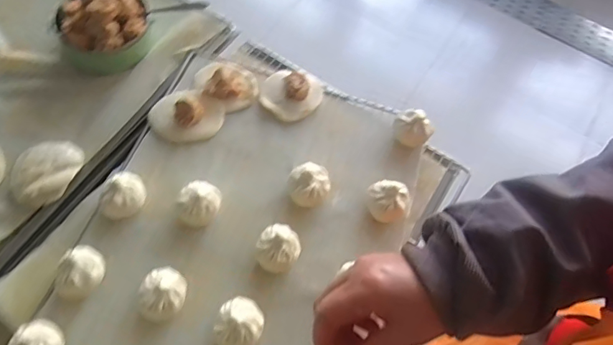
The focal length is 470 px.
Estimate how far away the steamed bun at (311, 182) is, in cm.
62.5
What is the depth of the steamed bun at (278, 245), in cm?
57.7
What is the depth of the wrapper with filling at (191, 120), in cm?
68.3
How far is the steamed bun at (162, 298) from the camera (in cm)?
54.2
